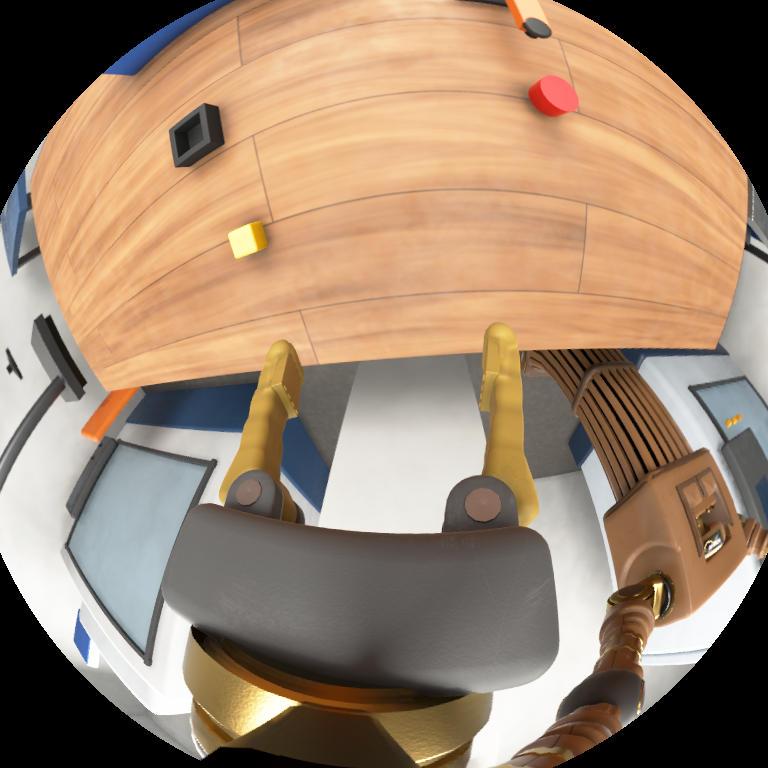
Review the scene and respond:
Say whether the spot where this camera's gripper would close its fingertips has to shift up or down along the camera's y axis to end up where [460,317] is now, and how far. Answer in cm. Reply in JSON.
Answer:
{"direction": "up", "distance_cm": 6.4}

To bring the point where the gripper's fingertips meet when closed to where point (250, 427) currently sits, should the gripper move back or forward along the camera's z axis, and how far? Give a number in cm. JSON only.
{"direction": "back", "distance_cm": 4.7}

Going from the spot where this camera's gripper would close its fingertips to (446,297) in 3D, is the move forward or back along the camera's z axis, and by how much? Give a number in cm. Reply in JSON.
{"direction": "forward", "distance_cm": 14.7}

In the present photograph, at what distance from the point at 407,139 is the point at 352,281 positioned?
0.579 ft

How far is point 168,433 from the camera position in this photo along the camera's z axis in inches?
51.99

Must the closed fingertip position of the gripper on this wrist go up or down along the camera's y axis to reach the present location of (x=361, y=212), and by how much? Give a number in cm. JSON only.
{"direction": "up", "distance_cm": 16.3}

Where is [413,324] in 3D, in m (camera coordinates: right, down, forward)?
(0.037, -0.075, 0.309)

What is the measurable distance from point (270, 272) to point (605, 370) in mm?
877

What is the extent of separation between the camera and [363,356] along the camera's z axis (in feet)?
1.14

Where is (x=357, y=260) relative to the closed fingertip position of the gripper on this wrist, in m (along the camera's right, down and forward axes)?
(-0.032, -0.121, 0.127)

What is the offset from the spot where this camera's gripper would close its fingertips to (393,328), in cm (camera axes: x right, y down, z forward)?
(1.0, -5.2, 18.1)

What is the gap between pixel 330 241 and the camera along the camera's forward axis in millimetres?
247

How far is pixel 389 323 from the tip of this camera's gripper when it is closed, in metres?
0.19

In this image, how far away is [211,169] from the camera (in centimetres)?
17.6

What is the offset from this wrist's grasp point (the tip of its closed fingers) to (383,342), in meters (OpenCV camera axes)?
(-0.002, -0.037, 0.196)

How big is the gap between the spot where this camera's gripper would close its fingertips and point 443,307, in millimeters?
186

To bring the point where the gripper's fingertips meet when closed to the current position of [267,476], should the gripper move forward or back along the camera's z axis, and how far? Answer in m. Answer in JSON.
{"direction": "back", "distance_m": 0.068}

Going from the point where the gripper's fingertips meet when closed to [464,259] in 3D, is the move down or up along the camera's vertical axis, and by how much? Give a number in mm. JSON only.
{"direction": "up", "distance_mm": 121}

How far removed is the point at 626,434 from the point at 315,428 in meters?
1.84

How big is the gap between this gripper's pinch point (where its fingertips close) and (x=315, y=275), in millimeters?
198
